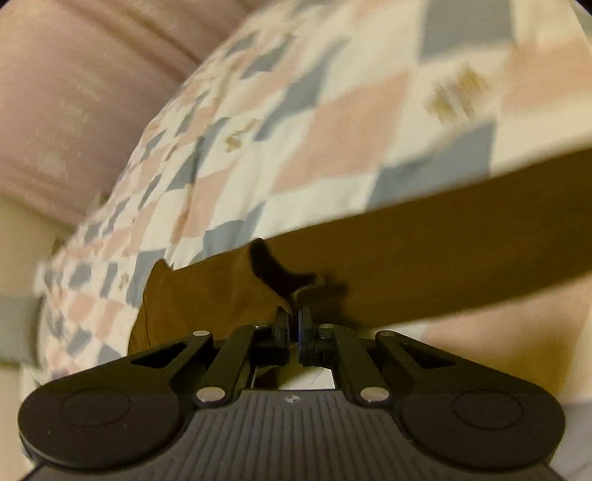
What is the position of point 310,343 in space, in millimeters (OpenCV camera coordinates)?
(5, 33, 98)

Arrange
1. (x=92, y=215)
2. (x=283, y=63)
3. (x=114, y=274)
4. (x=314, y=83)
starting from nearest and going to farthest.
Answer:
(x=314, y=83)
(x=283, y=63)
(x=114, y=274)
(x=92, y=215)

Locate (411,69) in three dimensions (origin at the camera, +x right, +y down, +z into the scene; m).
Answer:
(0.128, -0.205, 0.237)

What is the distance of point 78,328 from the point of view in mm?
689

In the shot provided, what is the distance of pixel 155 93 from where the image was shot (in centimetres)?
120.3

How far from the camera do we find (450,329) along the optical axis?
0.16 meters

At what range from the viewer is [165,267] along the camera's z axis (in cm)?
40.2

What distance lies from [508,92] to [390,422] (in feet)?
0.96

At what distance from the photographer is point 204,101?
573mm

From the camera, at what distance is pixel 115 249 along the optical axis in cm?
67.5

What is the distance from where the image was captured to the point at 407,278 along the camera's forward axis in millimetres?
184

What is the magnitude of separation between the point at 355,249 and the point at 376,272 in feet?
0.10

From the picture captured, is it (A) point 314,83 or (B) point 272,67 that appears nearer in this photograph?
(A) point 314,83

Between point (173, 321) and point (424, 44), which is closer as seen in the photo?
point (424, 44)

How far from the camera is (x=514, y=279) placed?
13.8 cm

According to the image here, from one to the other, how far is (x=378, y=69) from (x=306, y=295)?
0.27 metres

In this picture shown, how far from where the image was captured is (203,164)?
0.47m

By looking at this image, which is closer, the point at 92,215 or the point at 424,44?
the point at 424,44

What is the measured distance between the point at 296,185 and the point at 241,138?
7.15 inches

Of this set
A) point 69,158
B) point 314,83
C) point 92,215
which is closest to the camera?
point 314,83

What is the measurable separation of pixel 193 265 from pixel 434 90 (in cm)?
36.0

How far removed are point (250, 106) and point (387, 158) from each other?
0.999ft

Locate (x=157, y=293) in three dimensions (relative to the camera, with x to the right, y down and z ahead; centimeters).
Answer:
(-22.1, 6.3, 39.7)
